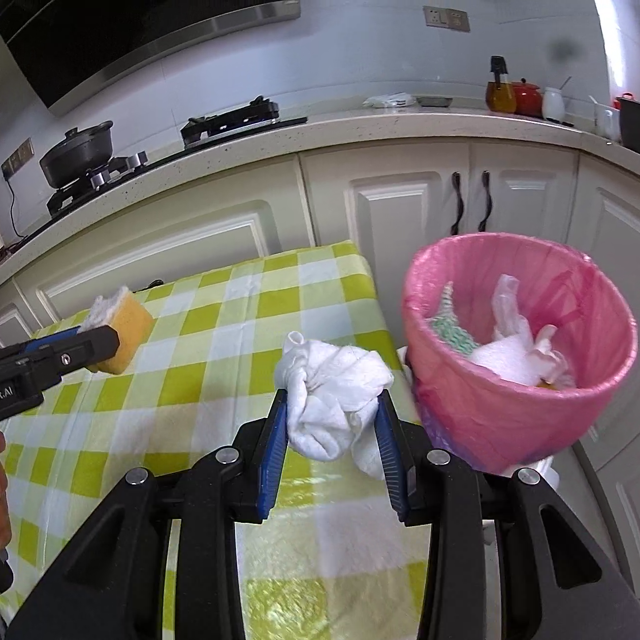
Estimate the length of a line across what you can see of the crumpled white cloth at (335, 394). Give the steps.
Actual size: about 4.8 cm
Edge pixels: (320, 461), (347, 345)
Size in the image = sqrt((347 - 320)^2 + (461 - 345)^2) = 119 px
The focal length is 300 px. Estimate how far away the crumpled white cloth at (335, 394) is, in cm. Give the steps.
Depth = focal length * actual size / size in the image = 300 * 4.8 / 119 = 12.1 cm
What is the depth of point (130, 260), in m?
0.482
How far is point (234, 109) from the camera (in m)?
0.768
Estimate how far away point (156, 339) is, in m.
0.377
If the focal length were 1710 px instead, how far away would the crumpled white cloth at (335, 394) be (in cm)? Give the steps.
Depth = focal length * actual size / size in the image = 1710 * 4.8 / 119 = 69.0 cm
